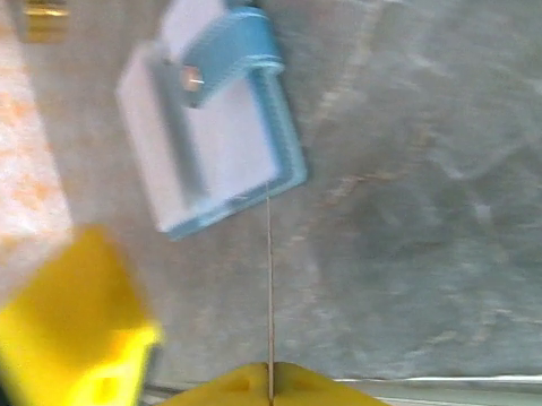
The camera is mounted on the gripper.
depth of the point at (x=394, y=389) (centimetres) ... 15.0
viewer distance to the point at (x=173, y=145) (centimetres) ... 23.3
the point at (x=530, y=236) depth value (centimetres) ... 10.2
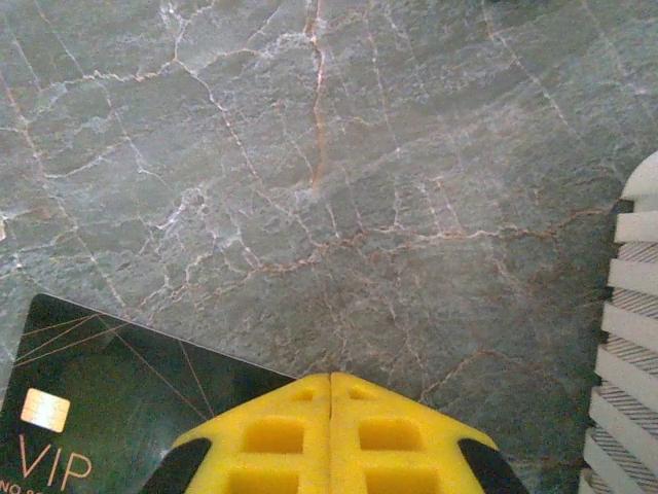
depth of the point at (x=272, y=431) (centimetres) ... 7.3
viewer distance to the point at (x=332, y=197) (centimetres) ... 9.2
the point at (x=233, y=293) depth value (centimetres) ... 9.5
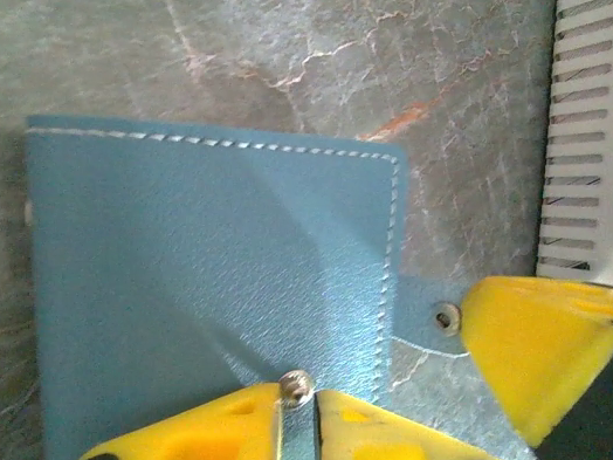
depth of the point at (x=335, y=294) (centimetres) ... 11.2
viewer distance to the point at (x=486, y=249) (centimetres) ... 20.1
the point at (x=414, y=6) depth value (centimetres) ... 15.7
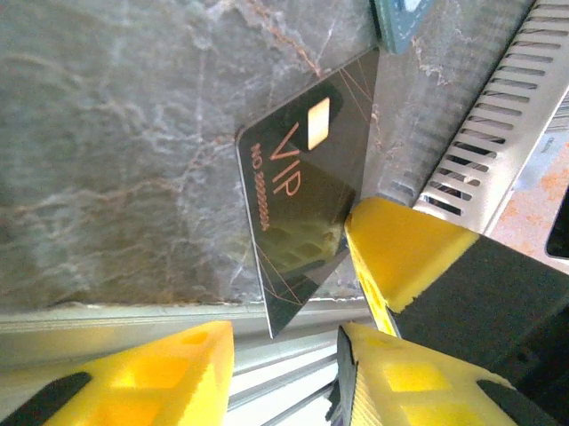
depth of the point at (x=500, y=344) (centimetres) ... 9.8
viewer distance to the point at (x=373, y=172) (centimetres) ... 13.3
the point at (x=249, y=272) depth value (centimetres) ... 9.2
